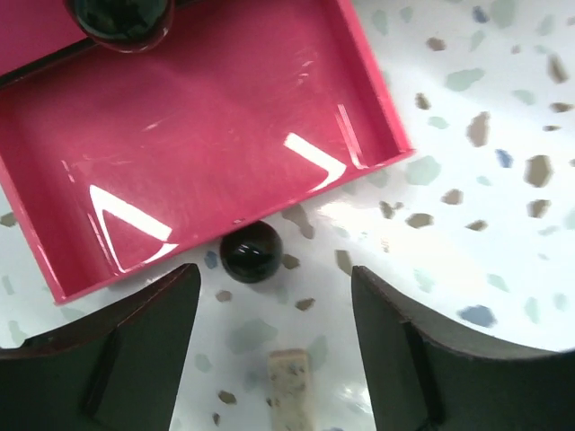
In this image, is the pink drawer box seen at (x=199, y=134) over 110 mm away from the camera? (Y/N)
Y.

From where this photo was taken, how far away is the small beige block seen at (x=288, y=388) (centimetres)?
Roughly 17.5 cm.

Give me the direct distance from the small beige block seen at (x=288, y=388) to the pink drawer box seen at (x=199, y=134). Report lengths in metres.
0.140 m or so.

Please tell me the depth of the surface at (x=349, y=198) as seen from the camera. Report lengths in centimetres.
Close to 19.3 cm.

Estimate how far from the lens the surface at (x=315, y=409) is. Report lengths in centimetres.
Depth: 18.5 cm.

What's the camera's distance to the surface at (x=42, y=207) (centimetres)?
16.0 cm.

